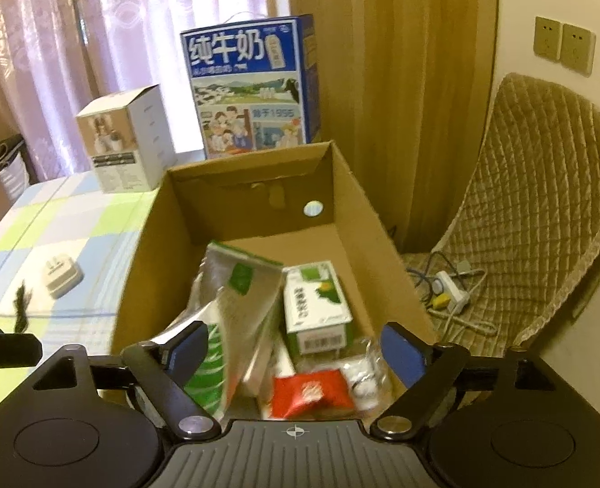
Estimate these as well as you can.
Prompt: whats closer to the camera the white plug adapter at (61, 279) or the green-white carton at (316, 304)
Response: the green-white carton

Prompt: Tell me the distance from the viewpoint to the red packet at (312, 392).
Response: approximately 24.6 cm

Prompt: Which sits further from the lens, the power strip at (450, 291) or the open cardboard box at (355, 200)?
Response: the power strip

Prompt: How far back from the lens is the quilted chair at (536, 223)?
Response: approximately 55.1 cm

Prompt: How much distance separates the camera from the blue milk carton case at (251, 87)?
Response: approximately 53.5 cm

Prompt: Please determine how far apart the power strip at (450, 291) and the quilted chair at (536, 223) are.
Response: approximately 26.1 cm

